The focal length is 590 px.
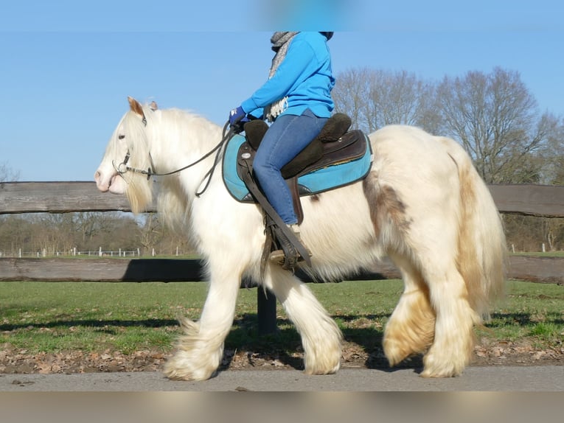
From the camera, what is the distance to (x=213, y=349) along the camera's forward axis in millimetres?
4890

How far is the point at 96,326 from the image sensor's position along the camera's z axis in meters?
8.38

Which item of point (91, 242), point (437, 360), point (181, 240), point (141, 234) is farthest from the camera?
point (91, 242)

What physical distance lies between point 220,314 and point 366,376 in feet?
4.31

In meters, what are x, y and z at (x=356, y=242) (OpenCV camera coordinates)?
(0.64, 0.26, 5.07)

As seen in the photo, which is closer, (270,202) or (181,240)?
(270,202)

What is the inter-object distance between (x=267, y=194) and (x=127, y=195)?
149 cm

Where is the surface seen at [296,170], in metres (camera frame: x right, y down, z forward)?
(0.12, -0.35, 5.05)

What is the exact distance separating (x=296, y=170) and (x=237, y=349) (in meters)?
2.28

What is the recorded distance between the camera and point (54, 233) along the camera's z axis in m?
46.1

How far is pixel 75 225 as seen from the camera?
4805cm

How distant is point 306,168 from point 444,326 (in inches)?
68.2

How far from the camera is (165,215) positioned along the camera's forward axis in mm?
5695

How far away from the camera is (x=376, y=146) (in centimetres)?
518

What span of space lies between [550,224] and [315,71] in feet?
114

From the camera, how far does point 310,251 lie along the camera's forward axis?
507 centimetres

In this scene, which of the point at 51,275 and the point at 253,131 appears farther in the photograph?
the point at 51,275

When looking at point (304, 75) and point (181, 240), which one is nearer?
point (304, 75)

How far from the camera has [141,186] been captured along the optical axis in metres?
5.55

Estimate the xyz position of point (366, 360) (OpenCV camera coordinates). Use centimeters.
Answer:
(84, 148, 587)

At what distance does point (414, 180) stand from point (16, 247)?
47683 millimetres

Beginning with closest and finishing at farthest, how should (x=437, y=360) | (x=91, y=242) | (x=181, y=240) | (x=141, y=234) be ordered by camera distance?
(x=437, y=360) < (x=181, y=240) < (x=141, y=234) < (x=91, y=242)

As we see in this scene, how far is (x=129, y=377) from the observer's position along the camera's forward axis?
5.01 metres
